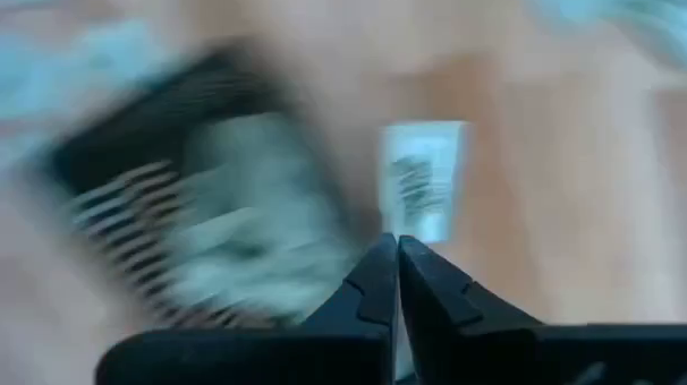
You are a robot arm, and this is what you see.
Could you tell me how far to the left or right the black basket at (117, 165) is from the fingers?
Left: 14.3 cm.

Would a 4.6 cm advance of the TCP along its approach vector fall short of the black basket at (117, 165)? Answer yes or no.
Yes.

